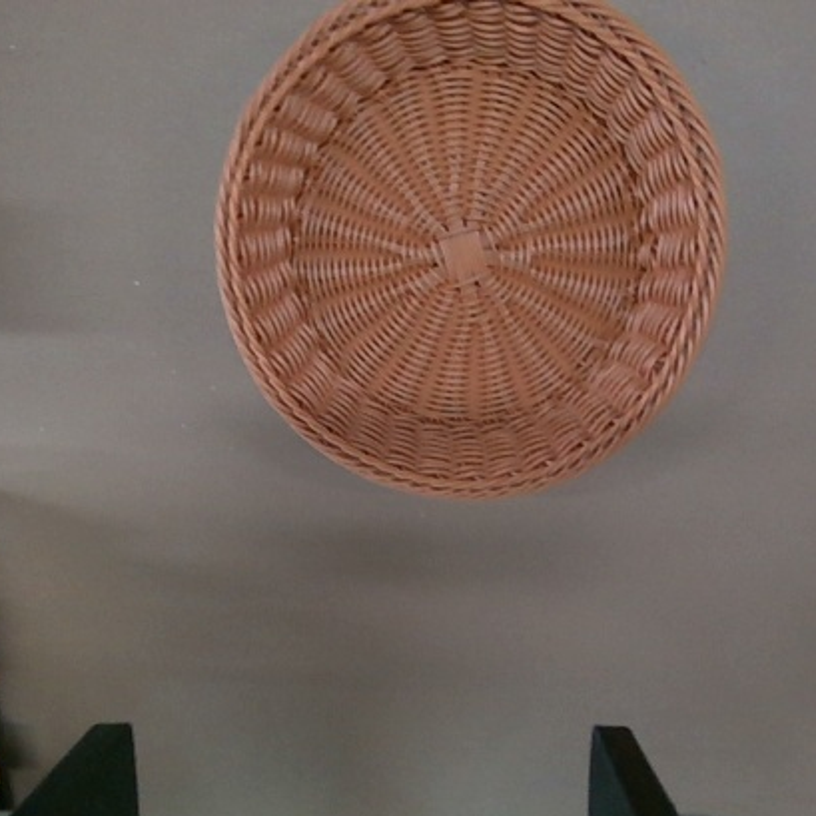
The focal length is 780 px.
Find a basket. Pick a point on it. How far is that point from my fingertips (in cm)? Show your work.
Where the fingertips would meet: pixel (369, 737), depth ≈ 16.3 cm
Basket: pixel (471, 230), depth ≈ 48.3 cm
Forward = object depth − fingertip depth = 48.3 − 16.3 = 32.0 cm
Right of the fingertips ≈ 4.0 cm
Down from the fingertips ≈ -21.4 cm
Total distance = √(forward² + right² + down²) = √(32.0² + 4.0² + (-21.4)²) = 38.7 cm
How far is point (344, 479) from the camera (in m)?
0.545
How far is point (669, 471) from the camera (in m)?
0.529
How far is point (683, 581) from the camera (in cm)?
55.2
